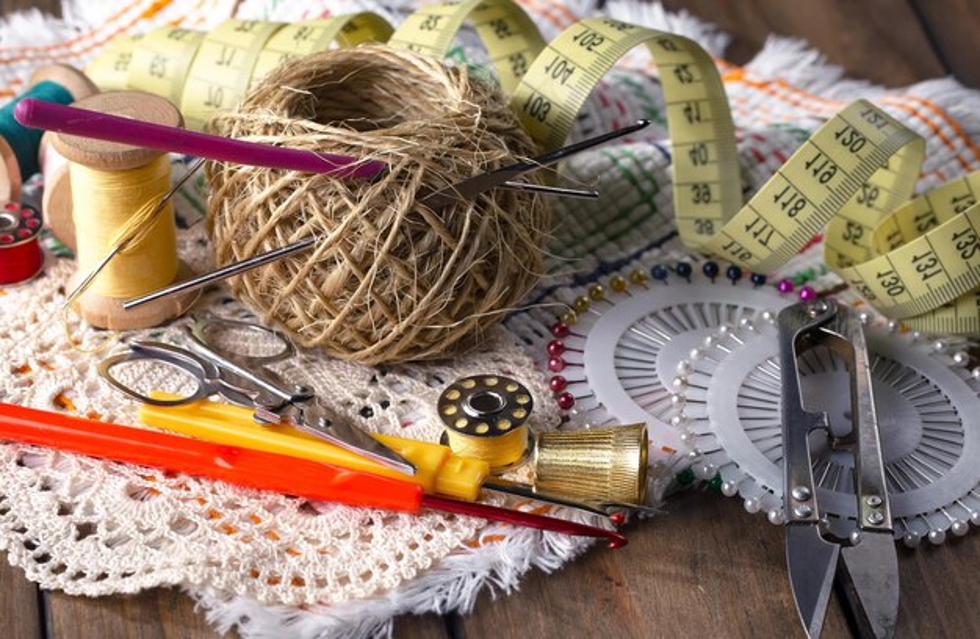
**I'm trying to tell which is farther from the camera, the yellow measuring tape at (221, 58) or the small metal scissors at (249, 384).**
yellow measuring tape

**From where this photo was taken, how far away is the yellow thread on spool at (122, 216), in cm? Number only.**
52.0

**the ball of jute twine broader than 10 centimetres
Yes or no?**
No.

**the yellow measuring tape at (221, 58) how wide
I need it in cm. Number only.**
2.3

